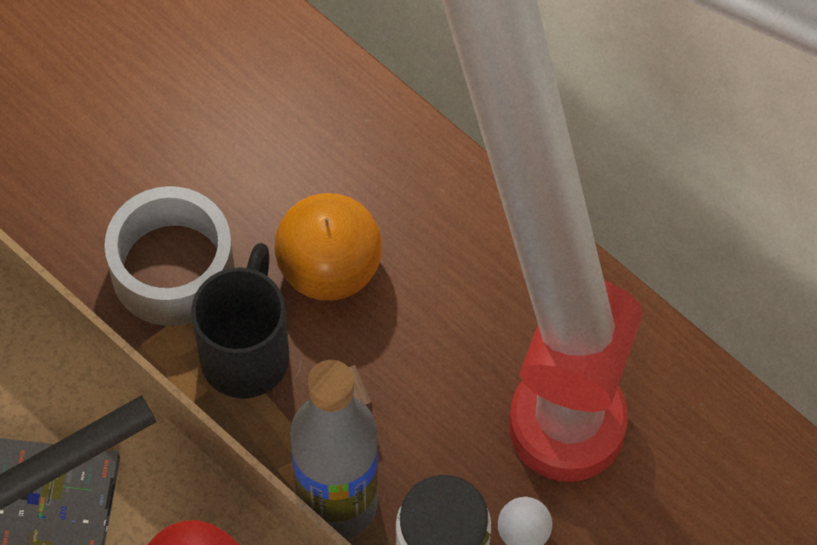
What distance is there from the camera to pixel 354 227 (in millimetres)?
1843

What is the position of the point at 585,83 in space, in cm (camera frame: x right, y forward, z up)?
(14.5, 202.7, 15.5)

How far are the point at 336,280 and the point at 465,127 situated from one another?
18.45 inches

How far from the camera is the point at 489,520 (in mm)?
1698

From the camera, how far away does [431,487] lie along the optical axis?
168.7 cm

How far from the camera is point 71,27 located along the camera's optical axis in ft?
6.551

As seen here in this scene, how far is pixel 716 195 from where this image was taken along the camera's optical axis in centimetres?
199.3

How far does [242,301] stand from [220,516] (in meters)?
0.163

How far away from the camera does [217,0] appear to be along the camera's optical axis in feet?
6.591

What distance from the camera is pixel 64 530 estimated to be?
179.6 cm

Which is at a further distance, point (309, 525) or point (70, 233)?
point (70, 233)

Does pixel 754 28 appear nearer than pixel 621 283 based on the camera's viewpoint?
Yes

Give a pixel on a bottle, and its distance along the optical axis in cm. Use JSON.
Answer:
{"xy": [336, 451], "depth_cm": 167.0}

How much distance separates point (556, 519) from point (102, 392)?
1.161 ft

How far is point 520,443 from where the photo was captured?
1.814 m

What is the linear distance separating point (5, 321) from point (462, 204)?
36.5cm

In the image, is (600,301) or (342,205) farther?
(342,205)

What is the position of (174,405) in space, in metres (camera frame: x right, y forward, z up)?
(-0.171, 1.800, -0.097)
